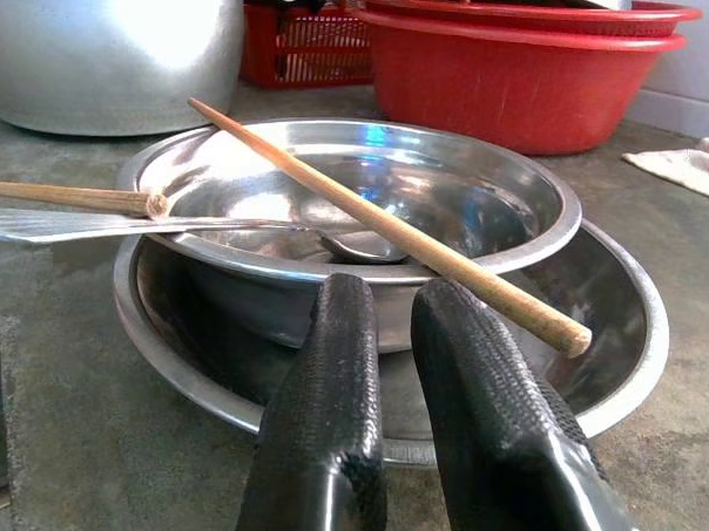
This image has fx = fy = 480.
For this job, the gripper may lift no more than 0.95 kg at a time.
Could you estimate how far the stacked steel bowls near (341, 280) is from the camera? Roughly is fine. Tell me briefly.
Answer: The estimated depth of the stacked steel bowls near (341, 280) from the camera is 10 cm.
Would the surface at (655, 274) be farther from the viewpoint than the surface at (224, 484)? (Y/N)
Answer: Y.
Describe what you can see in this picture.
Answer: Two shiny metal bowls are stacked one inside the other, with a wooden stick lying across the top and a metal spoon reaching in from the left. Two dark gripper fingers point towards them from the bottom edge. Behind are a large metal pot, a plastic basket and some plastic basins.
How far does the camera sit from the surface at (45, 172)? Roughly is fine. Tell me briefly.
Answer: The surface at (45, 172) lies at roughly 28 cm from the camera.
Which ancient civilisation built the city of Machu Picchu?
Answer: The Inca
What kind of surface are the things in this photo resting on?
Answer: They are resting on a grey, worn surface that looks like concrete.
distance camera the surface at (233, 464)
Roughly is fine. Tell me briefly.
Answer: The surface at (233, 464) sits 13 cm from the camera.
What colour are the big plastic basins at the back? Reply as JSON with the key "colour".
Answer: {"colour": "red"}
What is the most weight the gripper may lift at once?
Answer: 0.95 kg
